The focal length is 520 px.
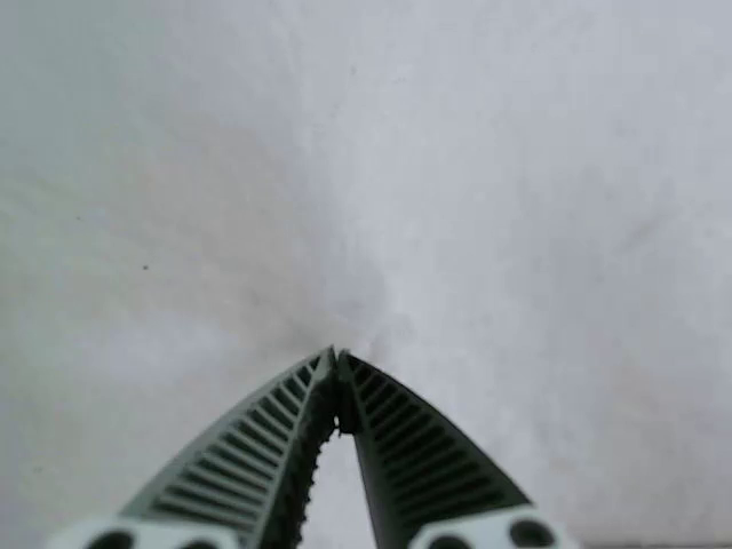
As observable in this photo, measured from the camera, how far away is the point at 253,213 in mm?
119

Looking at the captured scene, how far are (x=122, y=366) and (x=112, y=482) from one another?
3.3 cm

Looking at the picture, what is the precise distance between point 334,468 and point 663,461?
0.280 feet

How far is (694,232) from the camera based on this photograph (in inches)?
4.73

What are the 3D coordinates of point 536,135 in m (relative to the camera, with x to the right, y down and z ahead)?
(0.038, -0.031, 0.115)

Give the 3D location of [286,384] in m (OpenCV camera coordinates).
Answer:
(-0.017, 0.023, 0.109)

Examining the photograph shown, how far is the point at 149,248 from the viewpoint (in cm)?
12.1

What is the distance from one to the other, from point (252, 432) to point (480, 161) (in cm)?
7.5

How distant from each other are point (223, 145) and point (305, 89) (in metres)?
0.022

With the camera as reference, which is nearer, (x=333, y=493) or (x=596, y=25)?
(x=596, y=25)

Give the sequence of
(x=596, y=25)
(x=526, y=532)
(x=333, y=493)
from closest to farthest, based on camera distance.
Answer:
(x=526, y=532), (x=596, y=25), (x=333, y=493)

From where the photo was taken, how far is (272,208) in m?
0.119

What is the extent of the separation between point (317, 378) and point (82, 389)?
63 mm

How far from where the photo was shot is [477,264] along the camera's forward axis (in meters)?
0.122

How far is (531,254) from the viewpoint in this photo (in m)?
0.121

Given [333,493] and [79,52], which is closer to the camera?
[79,52]

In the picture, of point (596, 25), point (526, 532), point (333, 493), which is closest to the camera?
point (526, 532)

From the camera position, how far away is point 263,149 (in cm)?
11.6

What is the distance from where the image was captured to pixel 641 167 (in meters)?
0.117

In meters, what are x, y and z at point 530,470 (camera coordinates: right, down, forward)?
(0.043, 0.050, 0.135)

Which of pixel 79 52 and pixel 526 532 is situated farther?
pixel 79 52

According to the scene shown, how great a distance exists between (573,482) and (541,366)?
34 mm

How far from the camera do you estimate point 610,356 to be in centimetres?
12.7
